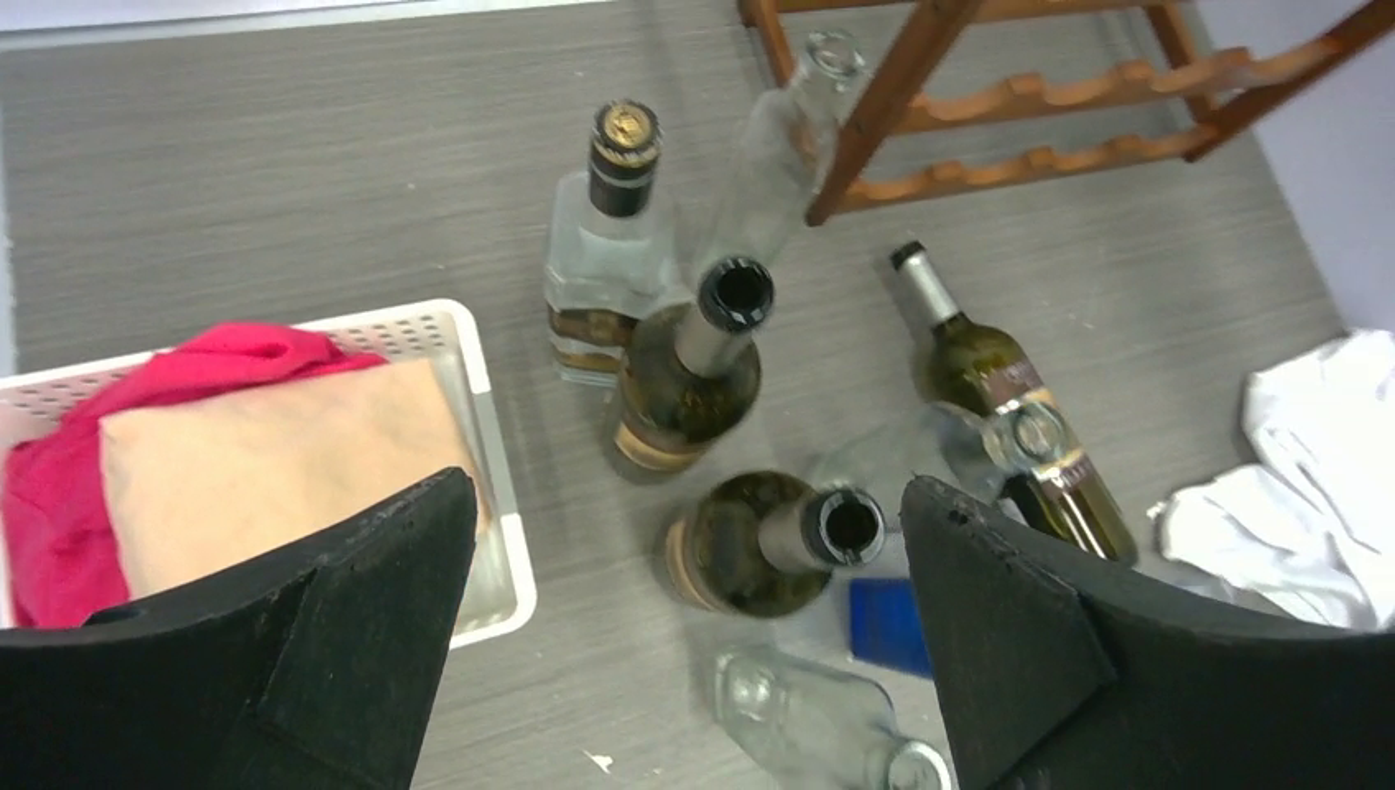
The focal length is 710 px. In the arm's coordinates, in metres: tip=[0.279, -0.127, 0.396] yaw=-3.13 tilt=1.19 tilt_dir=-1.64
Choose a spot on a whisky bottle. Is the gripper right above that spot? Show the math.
Whisky bottle: pixel (690, 362)
Going straight down, the gripper lands at: (594, 584)
Gap right in the picture ≈ 0.027 m
Gap up in the picture ≈ 0.083 m
Picture right, in the arm's axes = (cos(yaw), sin(yaw)) = (cos(-3.13), sin(-3.13)) = (-1.000, -0.012)
Picture up, in the arm's axes = (-sin(yaw), cos(yaw)) = (0.012, -1.000)
Move = gap right × picture right + gap up × picture up = 0.027 × (-1.000, -0.012) + 0.083 × (0.012, -1.000) = (-0.026, -0.083) m
Target = tip + move = (0.279, -0.127) + (-0.026, -0.083) = (0.253, -0.210) m
Length of the move = √((-0.026)² + (-0.083)²) = 0.087 m
Lined up (within 0.02 m)? 0.087 ≥ 0.02, so no
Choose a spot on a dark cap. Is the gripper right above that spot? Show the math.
Dark cap: pixel (739, 287)
Going straight down, the gripper lands at: (594, 584)
Gap right in the picture ≈ 0.035 m
Gap up in the picture ≈ 0.093 m
Picture right, in the arm's axes = (cos(yaw), sin(yaw)) = (cos(-3.13), sin(-3.13)) = (-1.000, -0.012)
Picture up, in the arm's axes = (-sin(yaw), cos(yaw)) = (0.012, -1.000)
Move = gap right × picture right + gap up × picture up = 0.035 × (-1.000, -0.012) + 0.093 × (0.012, -1.000) = (-0.034, -0.093) m
Target = tip + move = (0.279, -0.127) + (-0.034, -0.093) = (0.245, -0.220) m
Length of the move = √((-0.034)² + (-0.093)²) = 0.099 m
Lined up (within 0.02 m)? 0.099 ≥ 0.02, so no
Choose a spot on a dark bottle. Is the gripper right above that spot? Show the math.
Dark bottle: pixel (757, 543)
Going straight down, the gripper lands at: (594, 584)
Gap right in the picture ≈ 0.061 m
Gap up in the picture ≈ 0.006 m
Picture right, in the arm's axes = (cos(yaw), sin(yaw)) = (cos(-3.13), sin(-3.13)) = (-1.000, -0.012)
Picture up, in the arm's axes = (-sin(yaw), cos(yaw)) = (0.012, -1.000)
Move = gap right × picture right + gap up × picture up = 0.061 × (-1.000, -0.012) + 0.006 × (0.012, -1.000) = (-0.061, -0.007) m
Target = tip + move = (0.279, -0.127) + (-0.061, -0.007) = (0.218, -0.134) m
Length of the move = √((-0.061)² + (-0.007)²) = 0.061 m
Lined up (within 0.02 m)? 0.061 ≥ 0.02, so no
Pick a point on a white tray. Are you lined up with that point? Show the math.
White tray: pixel (428, 328)
Going straight down, the gripper lands at: (594, 584)
Gap right in the picture ≈ -0.120 m
Gap up in the picture ≈ 0.160 m
Picture right, in the arm's axes = (cos(yaw), sin(yaw)) = (cos(-3.13), sin(-3.13)) = (-1.000, -0.012)
Picture up, in the arm's axes = (-sin(yaw), cos(yaw)) = (0.012, -1.000)
Move = gap right × picture right + gap up × picture up = -0.120 × (-1.000, -0.012) + 0.160 × (0.012, -1.000) = (0.122, -0.159) m
Target = tip + move = (0.279, -0.127) + (0.122, -0.159) = (0.401, -0.286) m
Length of the move = √(0.122² + (-0.159)²) = 0.200 m
Lined up (within 0.02 m)? 0.200 ≥ 0.02, so no
